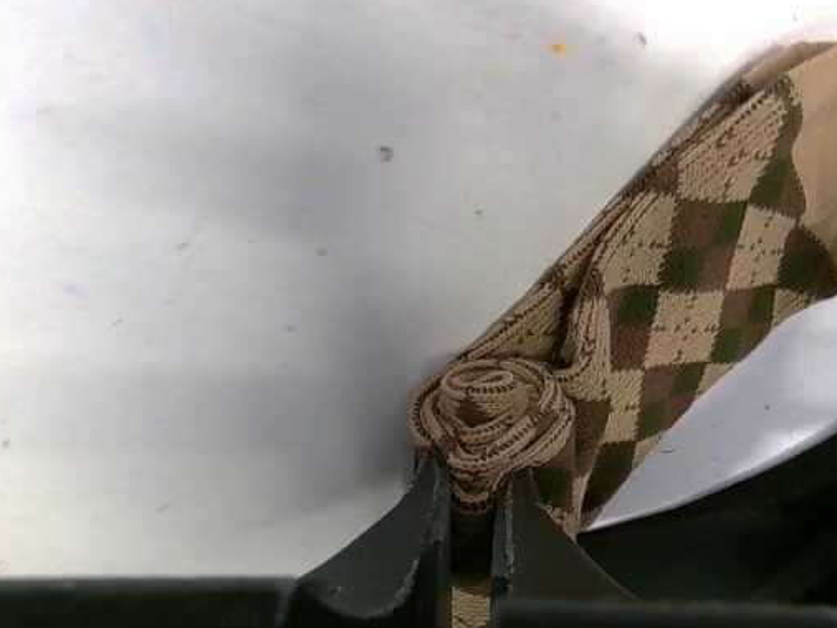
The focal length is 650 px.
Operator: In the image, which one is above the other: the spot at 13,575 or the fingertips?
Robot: In the image, the fingertips are above the spot at 13,575.
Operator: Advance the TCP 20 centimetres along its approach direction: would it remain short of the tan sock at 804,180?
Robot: No
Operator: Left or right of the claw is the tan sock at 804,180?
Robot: Right, I think.
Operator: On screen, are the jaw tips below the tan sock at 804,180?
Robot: Yes.
